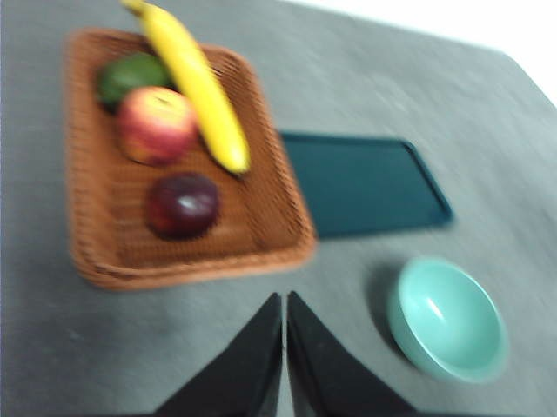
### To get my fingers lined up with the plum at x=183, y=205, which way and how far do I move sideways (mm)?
84 millimetres left

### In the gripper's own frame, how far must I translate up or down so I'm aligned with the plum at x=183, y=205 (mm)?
39 millimetres down

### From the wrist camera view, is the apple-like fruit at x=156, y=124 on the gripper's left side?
yes

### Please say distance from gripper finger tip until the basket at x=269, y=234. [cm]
roughly 26.8 centimetres

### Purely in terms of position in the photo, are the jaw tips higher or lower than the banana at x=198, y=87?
lower

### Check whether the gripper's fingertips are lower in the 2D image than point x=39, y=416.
no

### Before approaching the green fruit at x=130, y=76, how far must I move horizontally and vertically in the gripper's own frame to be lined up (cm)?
15.3 centimetres left / 5.6 centimetres up

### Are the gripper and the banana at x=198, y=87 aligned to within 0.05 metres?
no

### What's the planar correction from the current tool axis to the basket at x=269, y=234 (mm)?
17 millimetres left / 89 millimetres down

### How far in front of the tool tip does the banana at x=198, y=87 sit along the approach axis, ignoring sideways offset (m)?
roughly 0.323 metres

